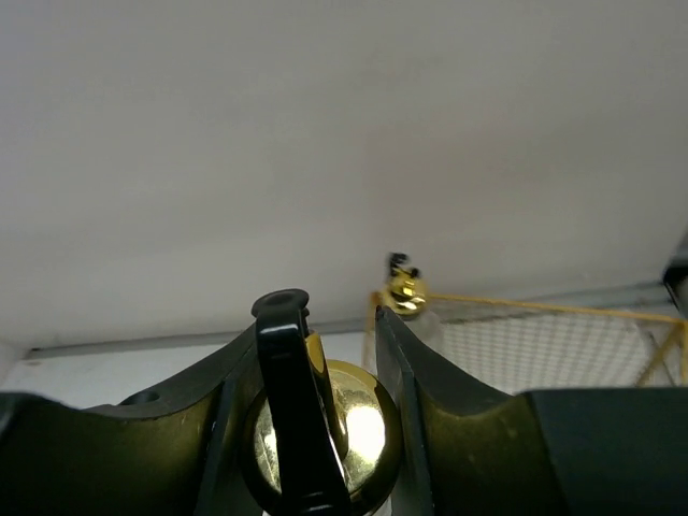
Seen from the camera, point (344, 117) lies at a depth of 40.3 cm.
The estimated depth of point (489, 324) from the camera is 61.2 cm.
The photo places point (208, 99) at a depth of 39.6 cm.
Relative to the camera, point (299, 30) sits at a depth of 34.3 cm.
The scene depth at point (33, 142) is 44.8 cm.
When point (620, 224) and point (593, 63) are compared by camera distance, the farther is point (620, 224).
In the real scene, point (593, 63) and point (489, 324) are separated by 36.6 cm, point to point.
